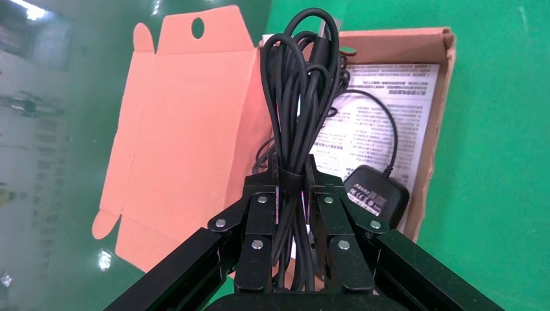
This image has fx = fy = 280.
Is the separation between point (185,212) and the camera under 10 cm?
No.
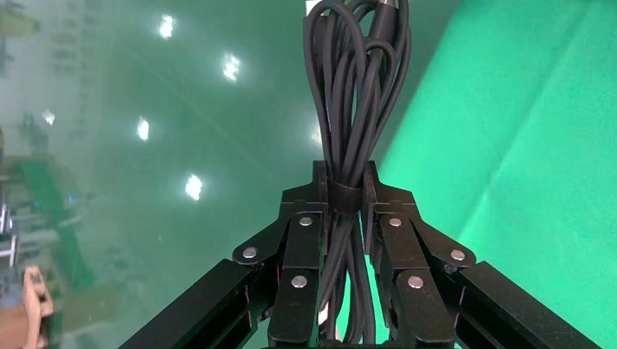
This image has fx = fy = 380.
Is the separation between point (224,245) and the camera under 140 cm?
Yes.
